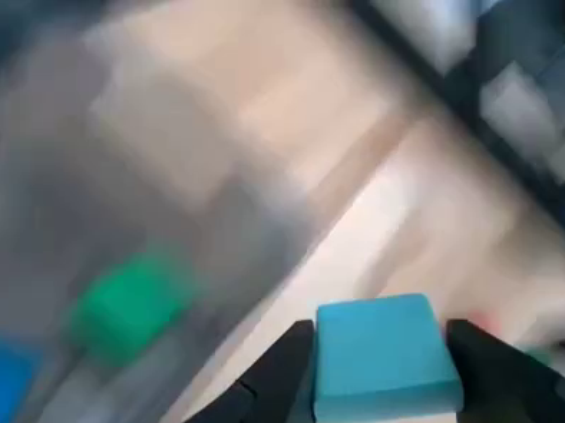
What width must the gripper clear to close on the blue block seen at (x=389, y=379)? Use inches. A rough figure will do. about 1 inch
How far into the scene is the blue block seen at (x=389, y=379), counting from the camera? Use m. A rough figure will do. about 0.09 metres
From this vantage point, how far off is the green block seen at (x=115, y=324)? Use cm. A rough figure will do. about 19 centimetres
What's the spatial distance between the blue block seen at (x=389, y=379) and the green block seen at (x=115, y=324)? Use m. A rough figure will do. about 0.14 metres
